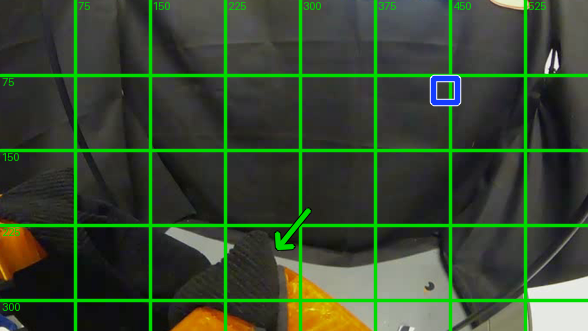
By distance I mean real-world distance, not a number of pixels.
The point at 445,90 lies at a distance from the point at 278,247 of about 32.4 inches.
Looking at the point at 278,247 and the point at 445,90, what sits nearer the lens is the point at 445,90.
